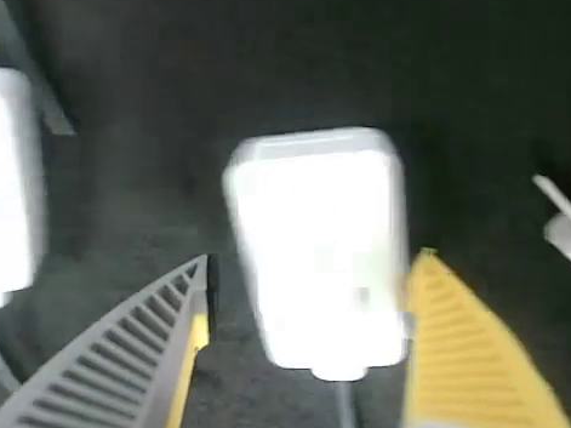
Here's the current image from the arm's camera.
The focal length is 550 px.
> Straight-line distance, the white socket at (317, 209) to pixel (407, 264)?
[a] 0.071 metres [b] 0.033 metres
b
> Depth of the white socket at (317, 209) from the viewer?
[a] 0.054 metres [b] 0.027 metres [c] 0.219 metres [d] 0.108 metres
d
> Compute the depth of pixel (92, 263) in camera coordinates.
[a] 0.136 metres [b] 0.270 metres [c] 0.532 metres [d] 1.051 metres
a
> Work out how far pixel (34, 218) is from the camera's viewpoint.
[a] 0.257 metres [b] 0.061 metres [c] 0.125 metres
c
> I want to know how far pixel (386, 421) is from the camera.
[a] 0.618 metres [b] 0.070 metres [c] 0.299 metres [d] 0.145 metres
d
> Report the point-to-point distance between pixel (381, 418) and pixel (34, 218).
[a] 0.098 metres [b] 0.184 metres
a
